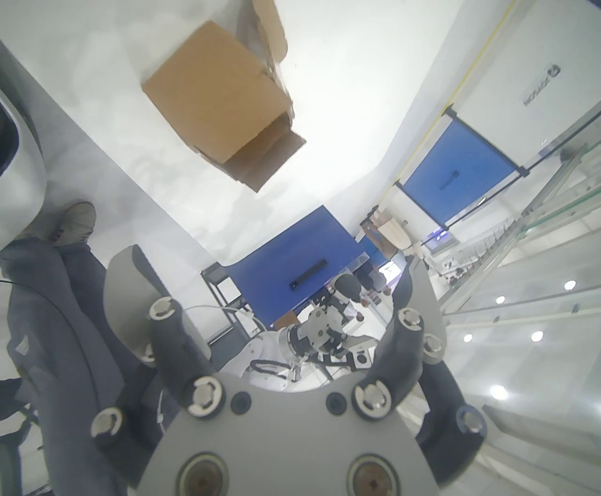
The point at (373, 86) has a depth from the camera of 389 mm.
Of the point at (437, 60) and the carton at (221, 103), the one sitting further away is the point at (437, 60).
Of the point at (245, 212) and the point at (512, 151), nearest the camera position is the point at (245, 212).
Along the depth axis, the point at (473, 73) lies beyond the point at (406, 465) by 2130 mm.
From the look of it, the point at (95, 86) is 162 mm from the camera.
